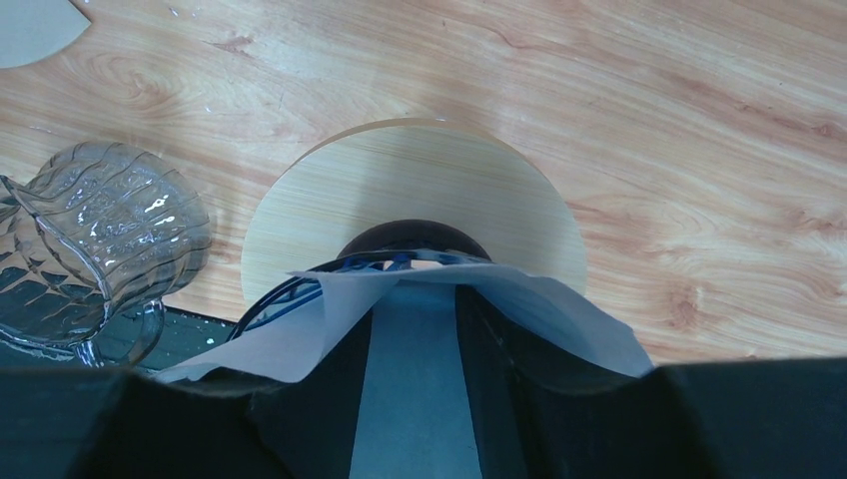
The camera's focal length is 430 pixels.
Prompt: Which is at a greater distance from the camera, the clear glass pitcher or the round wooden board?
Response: clear glass pitcher

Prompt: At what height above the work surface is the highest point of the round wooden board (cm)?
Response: 14.7

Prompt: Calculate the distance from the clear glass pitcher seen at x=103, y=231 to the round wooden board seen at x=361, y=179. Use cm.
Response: 17.8

